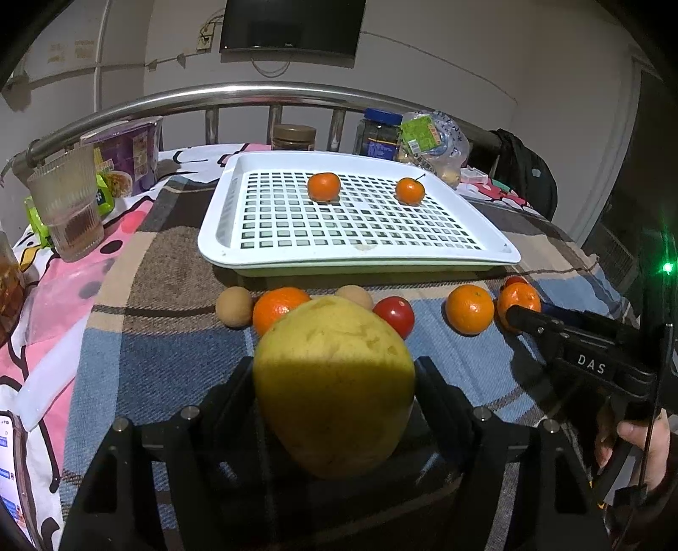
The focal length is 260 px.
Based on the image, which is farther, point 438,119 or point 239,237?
point 438,119

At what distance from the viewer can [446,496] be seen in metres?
0.10

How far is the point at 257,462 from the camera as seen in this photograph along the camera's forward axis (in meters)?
0.10

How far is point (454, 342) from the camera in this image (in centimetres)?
18.1

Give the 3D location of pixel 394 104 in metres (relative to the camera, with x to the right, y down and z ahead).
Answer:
(0.139, -0.440, 0.487)

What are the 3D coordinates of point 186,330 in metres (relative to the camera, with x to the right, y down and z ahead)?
(-0.097, 0.025, 0.150)

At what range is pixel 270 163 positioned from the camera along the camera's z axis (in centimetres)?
33.0

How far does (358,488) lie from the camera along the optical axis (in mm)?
102

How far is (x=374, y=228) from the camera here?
0.26 m

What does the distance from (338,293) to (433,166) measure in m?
0.38

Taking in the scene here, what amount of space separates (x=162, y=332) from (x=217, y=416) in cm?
10.6

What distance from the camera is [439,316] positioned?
0.651 ft

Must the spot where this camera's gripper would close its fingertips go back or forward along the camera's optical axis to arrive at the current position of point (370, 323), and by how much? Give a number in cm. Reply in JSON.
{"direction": "back", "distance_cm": 3.4}

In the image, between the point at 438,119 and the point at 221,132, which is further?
the point at 221,132

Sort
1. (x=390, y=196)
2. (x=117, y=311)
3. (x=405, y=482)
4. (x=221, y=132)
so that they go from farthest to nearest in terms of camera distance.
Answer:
(x=221, y=132), (x=390, y=196), (x=117, y=311), (x=405, y=482)

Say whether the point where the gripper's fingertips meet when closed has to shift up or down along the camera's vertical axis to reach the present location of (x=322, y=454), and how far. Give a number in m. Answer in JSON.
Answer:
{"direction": "down", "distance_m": 0.023}

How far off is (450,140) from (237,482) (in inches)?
21.59

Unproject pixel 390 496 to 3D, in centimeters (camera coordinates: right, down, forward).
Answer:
(2.8, 10.4, 10.0)

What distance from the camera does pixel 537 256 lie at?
1.073ft

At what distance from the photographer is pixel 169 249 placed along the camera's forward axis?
191 mm

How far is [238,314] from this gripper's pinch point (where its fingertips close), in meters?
0.07

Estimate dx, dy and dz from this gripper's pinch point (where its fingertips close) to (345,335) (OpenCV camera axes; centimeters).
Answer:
(0.4, -2.0, -4.3)

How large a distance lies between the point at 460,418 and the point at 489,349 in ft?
0.46

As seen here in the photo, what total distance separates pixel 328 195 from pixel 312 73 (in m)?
1.45

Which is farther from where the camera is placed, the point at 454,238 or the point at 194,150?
the point at 194,150

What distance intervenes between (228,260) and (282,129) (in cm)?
29.9

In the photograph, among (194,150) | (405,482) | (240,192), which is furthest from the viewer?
(194,150)
